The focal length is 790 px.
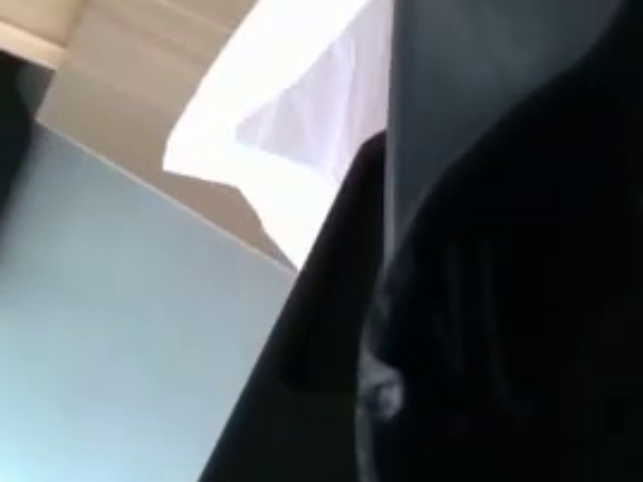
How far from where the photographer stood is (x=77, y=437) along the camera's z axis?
162.4 cm

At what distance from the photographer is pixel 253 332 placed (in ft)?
4.757

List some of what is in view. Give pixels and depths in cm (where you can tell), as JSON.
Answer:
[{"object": "bag", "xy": [341, 87], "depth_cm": 41.1}, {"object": "dark box", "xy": [495, 37]}]

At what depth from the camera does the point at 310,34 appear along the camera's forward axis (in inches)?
14.71

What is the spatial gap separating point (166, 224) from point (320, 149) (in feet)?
4.031

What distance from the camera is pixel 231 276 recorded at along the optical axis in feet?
4.929

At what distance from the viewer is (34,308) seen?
176.4 cm

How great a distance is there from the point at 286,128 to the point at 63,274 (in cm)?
142.9

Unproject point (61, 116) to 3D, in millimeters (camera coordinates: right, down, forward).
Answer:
(-207, -104, 685)

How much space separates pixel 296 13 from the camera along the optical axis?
368mm

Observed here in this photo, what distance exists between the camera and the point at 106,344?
163.4cm

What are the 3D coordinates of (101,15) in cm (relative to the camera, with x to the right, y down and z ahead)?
(-17.6, -18.8, 68.1)

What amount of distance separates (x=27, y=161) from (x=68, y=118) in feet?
4.190

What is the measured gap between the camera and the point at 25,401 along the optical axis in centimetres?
172.1
